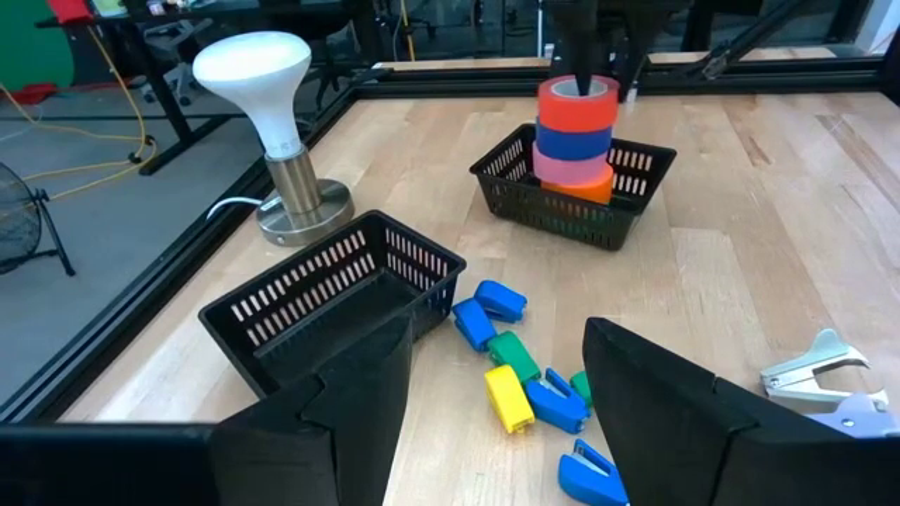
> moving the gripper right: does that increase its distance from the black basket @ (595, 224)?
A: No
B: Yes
A
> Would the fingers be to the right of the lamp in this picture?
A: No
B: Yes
B
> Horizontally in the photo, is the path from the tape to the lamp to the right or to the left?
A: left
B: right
A
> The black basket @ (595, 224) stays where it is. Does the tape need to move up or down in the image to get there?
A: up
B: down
B
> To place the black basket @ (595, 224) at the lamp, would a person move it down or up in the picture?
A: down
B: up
B
